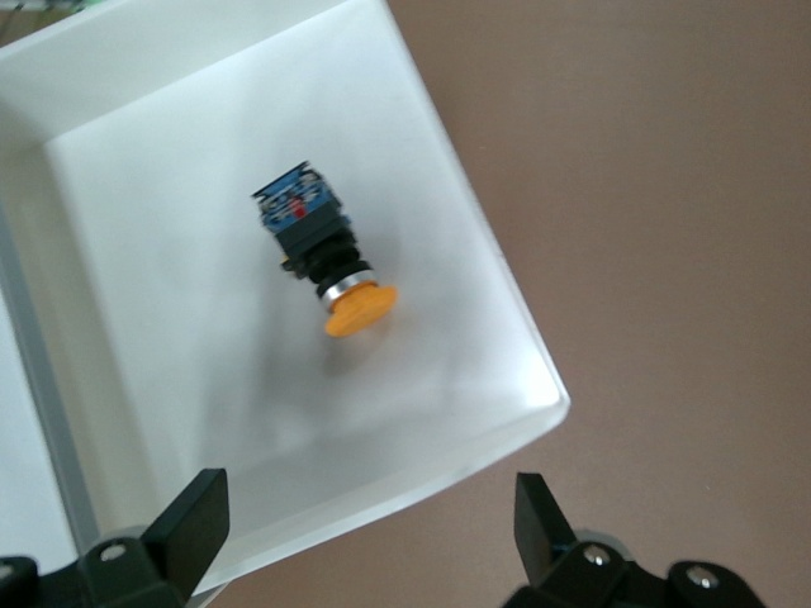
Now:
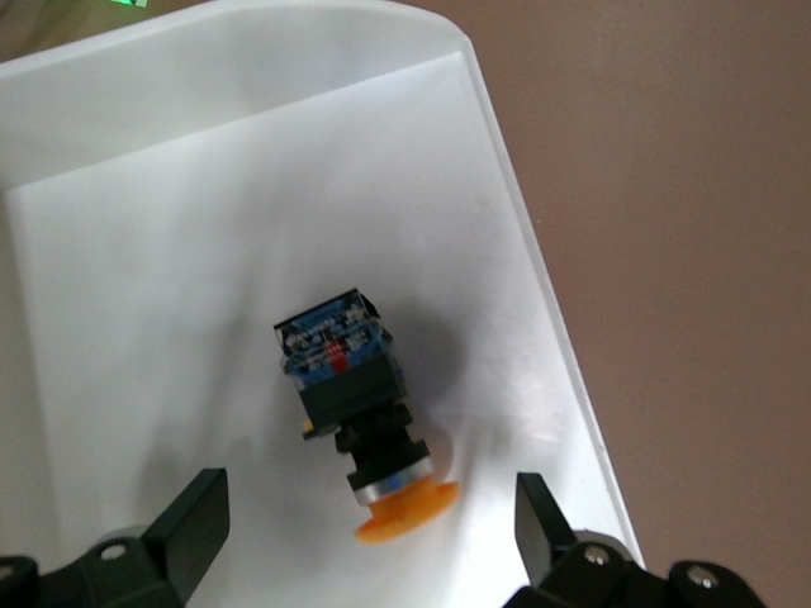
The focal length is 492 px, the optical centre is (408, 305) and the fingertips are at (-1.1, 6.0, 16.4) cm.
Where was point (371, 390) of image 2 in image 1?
[325, 226]
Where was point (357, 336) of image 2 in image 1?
[311, 191]
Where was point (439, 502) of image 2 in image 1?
[384, 298]
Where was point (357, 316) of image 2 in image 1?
[310, 178]
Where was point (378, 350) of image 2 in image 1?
[326, 198]
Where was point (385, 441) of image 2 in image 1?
[339, 261]
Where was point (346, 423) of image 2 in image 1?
[310, 253]
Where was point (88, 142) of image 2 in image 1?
[102, 92]
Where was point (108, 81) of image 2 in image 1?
[111, 38]
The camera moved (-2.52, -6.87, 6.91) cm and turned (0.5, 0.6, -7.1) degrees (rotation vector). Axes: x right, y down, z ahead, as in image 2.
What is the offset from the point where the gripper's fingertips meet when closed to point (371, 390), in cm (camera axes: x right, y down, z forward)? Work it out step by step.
In image 1: (325, 226)
Lens distortion: small
Corrected for the turn = (325, 226) rotated by (-0.5, -0.6, 7.1) degrees = (330, 220)
Shift in y = 220 − 390 = -170 px
Pixels from centre = 220 − 305 = -85 px
Depth = (focal length × move down − pixels from centre × move ahead) ÷ shift = (492 × (-6.87) − (-85) × 6.91) ÷ (-170) = (-3380.04 − (-587.35)) ÷ (-170) = -2792.69 ÷ (-170) = 16.4 cm
Right of the camera = (x − centre x) × depth ÷ focal length = (371 − 408) × 16.4 ÷ 492 = -1.2 cm
Down from the camera = (y − centre y) × depth ÷ focal length = (390 − 305) × 16.4 ÷ 492 = 2.8 cm
From the fingertips = (right, down, depth) − fingertips = (-1.2, 2.8, 16.4) − (-1.1, 6.0, 16.4) = (-0.1, -3.2, 0.0) cm
Is that point where the fingertips would close? no
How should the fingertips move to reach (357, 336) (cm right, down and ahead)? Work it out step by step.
In image 1: (311, 191)
Lens distortion: small
Corrected for the turn = (311, 191) rotated by (-0.5, -0.6, 7.1) degrees = (320, 184)
Shift in y = 184 − 336 = -152 px
Pixels from centre = 184 − 305 = -121 px
Depth = (focal length × move down − pixels from centre × move ahead) ÷ shift = (492 × (-6.87) − (-121) × 6.91) ÷ (-152) = (-3380.04 − (-836.11)) ÷ (-152) = -2543.93 ÷ (-152) = 16.7 cm
Right of the camera = (x − centre x) × depth ÷ focal length = (357 − 408) × 16.7 ÷ 492 = -1.7 cm
Down from the camera = (y − centre y) × depth ÷ focal length = (336 − 305) × 16.7 ÷ 492 = 1.1 cm
From the fingertips = (right, down, depth) − fingertips = (-1.7, 1.1, 16.7) − (-1.1, 6.0, 16.4) = (-0.6, -4.9, 0.3) cm
Is that point where the fingertips would close? no
